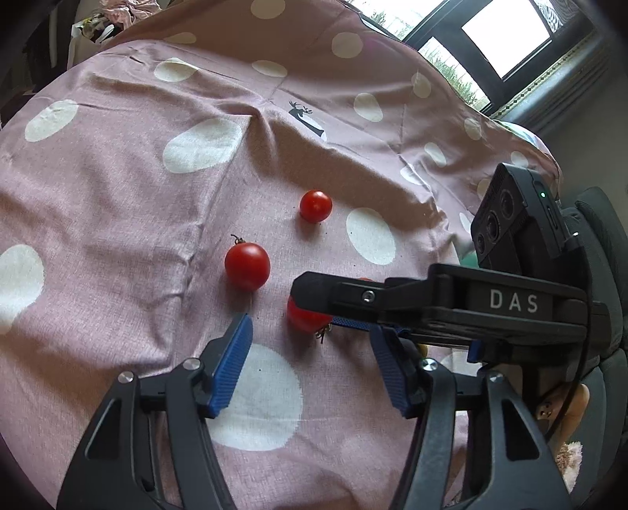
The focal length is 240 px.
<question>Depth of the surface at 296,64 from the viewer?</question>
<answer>34.5 centimeters</answer>
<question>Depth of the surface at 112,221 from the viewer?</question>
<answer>10.9 centimeters</answer>
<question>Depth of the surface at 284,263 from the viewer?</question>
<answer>17.2 centimeters</answer>
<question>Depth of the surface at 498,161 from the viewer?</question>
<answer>49.1 centimeters</answer>
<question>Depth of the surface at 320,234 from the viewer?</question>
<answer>20.4 centimeters</answer>
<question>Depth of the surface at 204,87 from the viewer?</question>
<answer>20.3 centimeters</answer>
